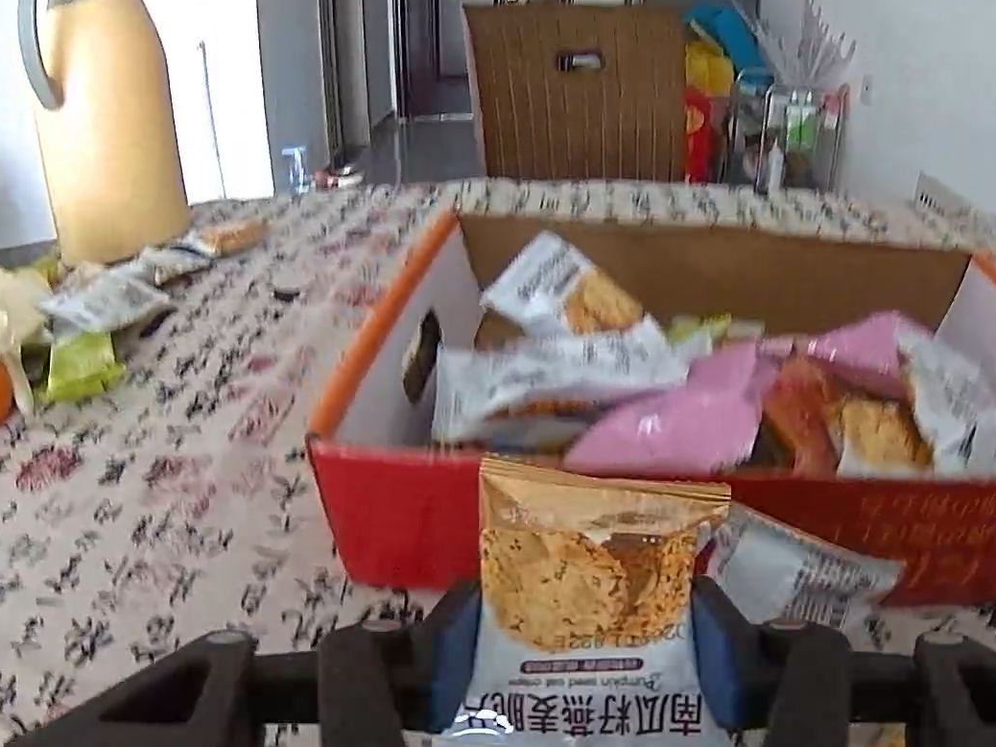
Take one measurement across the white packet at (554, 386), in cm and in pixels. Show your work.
True size ≈ 9.7 cm
Opposite edges: (435, 403), (688, 369)
Size in the image = sqrt((688 - 435)^2 + (403 - 369)^2) = 255 px
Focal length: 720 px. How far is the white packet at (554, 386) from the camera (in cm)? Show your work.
Distance = focal length * true size / size in the image = 720 * 9.7 / 255 = 27.4 cm
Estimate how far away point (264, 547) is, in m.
0.270
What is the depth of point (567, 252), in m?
0.329
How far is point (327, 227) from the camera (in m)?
0.585
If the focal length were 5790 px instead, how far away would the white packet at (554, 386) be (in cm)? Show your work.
Distance = focal length * true size / size in the image = 5790 * 9.7 / 255 = 220.2 cm
